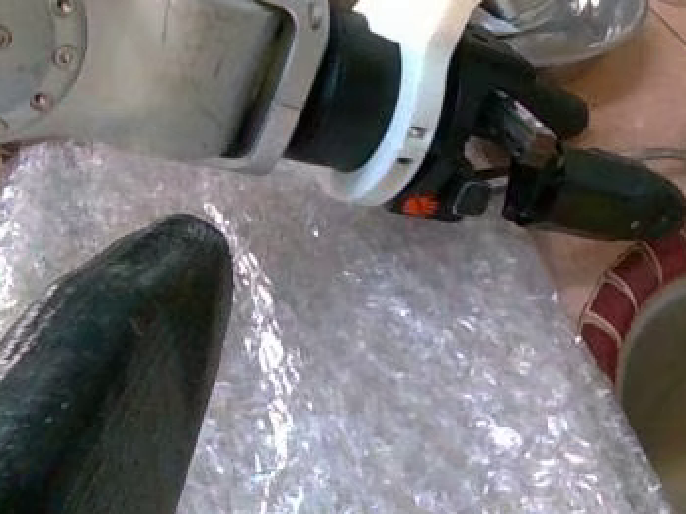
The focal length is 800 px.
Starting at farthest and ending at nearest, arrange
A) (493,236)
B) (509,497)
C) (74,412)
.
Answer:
1. (493,236)
2. (509,497)
3. (74,412)

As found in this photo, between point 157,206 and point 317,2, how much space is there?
0.110 m

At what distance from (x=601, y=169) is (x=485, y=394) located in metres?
0.086

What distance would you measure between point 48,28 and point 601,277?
188 millimetres

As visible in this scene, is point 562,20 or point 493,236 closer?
point 493,236

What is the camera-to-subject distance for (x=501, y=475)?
199 mm

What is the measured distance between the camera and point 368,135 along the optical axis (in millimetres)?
226

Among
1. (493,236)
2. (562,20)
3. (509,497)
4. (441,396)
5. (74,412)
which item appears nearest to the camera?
(74,412)

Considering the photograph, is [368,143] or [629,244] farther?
[629,244]

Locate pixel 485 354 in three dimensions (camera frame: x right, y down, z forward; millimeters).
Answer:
(41, 28, 227)

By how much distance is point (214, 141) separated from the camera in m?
0.213

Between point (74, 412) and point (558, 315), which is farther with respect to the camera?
point (558, 315)

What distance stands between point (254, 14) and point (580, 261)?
0.144 m

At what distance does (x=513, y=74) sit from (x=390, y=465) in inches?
4.77

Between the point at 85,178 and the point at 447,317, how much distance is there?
0.146 m

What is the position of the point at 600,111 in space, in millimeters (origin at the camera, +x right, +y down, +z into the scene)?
(114, -65, 340)

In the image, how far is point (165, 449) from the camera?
0.080 meters

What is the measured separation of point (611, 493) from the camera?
192 mm

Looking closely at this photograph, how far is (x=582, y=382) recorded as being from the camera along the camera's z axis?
217mm

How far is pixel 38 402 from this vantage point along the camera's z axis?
65 mm

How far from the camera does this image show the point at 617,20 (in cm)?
36.0

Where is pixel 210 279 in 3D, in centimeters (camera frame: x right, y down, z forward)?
(-1.5, 0.3, 9.6)

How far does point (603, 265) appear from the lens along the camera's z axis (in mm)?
272
